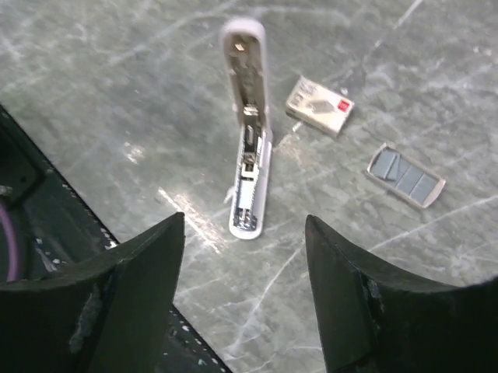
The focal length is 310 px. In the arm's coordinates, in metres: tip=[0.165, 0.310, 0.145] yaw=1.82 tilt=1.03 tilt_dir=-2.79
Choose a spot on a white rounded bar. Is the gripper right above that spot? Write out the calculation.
White rounded bar: pixel (249, 148)
Where the gripper would land: (275, 226)
Error right in the image: about -0.016 m
Error up in the image: about 0.065 m
Image right, in the arm's axes = (cos(yaw), sin(yaw)) = (cos(1.82), sin(1.82)) = (-0.247, 0.969)
Image up, in the arm's axes = (-sin(yaw), cos(yaw)) = (-0.969, -0.247)
Move = error right * image right + error up * image up = -0.016 * (-0.247, 0.969) + 0.065 * (-0.969, -0.247) = (-0.059, -0.032) m
New position = tip + move = (0.165, 0.310) + (-0.059, -0.032) = (0.106, 0.278) m
Distance to move = sqrt((-0.059)^2 + (-0.032)^2) = 0.067 m
Lined up (within 0.02 m)? 0.067 >= 0.02, so no
